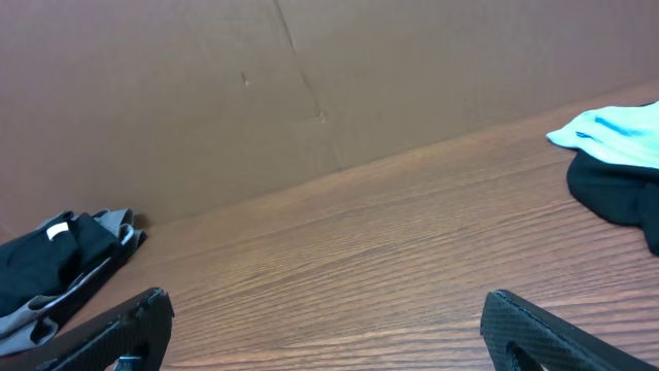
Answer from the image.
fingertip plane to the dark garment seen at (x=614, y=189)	23 centimeters
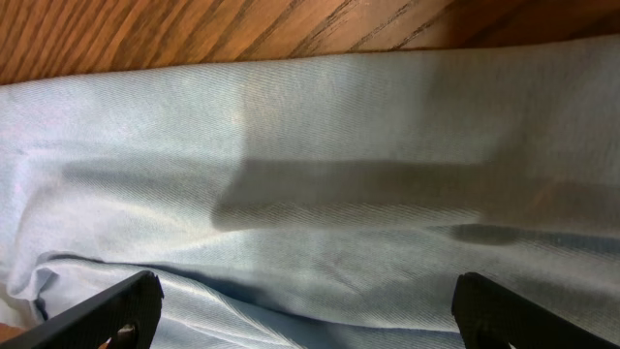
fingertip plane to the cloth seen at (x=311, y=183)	4 centimeters
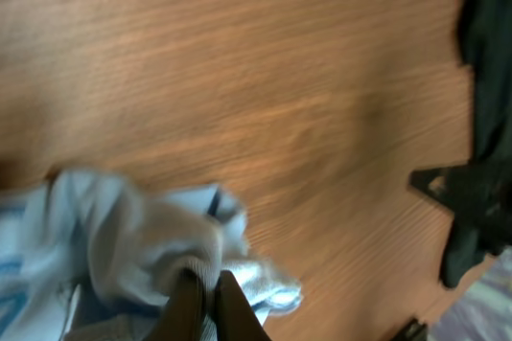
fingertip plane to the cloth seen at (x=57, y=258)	4 centimeters
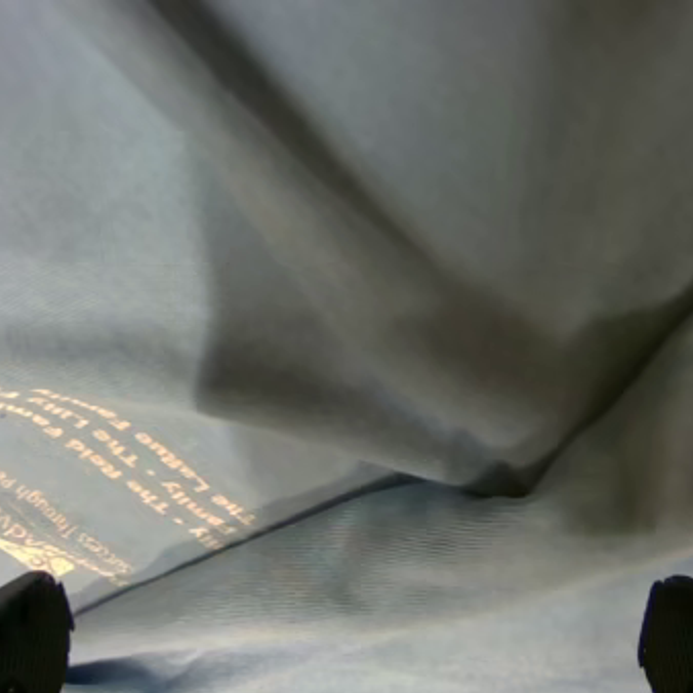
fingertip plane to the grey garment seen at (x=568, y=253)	3 centimeters
